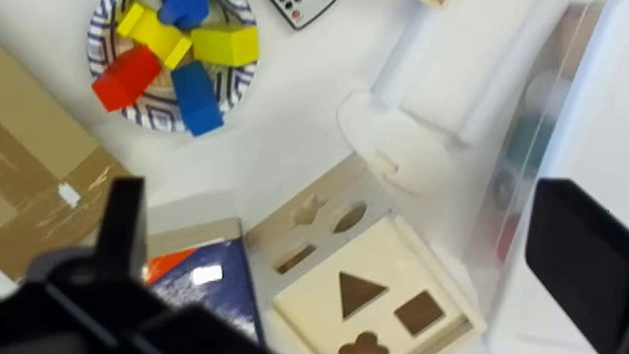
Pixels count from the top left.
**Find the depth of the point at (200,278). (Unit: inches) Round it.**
27

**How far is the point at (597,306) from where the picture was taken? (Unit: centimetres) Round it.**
15

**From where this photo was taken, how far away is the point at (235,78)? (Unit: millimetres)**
630

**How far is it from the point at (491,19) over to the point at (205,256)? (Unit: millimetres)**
349

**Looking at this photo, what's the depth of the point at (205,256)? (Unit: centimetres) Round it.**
69

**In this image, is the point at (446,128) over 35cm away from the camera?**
Yes

